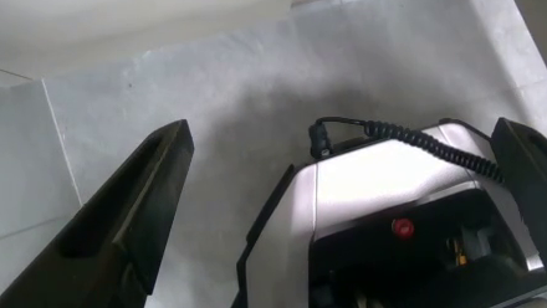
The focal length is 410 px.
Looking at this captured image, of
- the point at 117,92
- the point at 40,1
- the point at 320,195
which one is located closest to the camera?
the point at 40,1

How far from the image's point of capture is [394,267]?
1.895 ft

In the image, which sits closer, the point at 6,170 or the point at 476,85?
the point at 6,170

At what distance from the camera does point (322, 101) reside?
0.790 meters

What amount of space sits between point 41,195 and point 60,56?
25.5 cm

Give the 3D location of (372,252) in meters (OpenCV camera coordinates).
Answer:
(0.142, 0.143, 0.577)

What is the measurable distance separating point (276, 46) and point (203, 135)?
0.723 ft

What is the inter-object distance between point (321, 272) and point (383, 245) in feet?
0.321

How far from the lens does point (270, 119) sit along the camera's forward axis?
78.6 centimetres

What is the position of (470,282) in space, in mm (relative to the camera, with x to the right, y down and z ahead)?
(241, 158, 477)

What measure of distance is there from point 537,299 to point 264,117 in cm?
53.1

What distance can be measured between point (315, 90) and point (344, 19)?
0.153 meters

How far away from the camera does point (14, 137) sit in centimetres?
63.7

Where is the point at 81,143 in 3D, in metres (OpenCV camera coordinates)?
(-0.342, -0.019, 0.760)

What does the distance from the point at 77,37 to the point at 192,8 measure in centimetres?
13.4

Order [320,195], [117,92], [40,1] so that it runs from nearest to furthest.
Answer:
[40,1]
[320,195]
[117,92]

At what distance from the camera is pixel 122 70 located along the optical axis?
2.494ft

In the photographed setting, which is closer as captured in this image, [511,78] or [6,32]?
[6,32]

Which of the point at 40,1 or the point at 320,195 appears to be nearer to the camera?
the point at 40,1

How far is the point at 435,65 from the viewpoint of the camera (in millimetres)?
799

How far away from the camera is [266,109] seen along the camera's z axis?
78.5 cm

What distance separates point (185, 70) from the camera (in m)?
0.772

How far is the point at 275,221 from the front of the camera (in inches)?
22.44
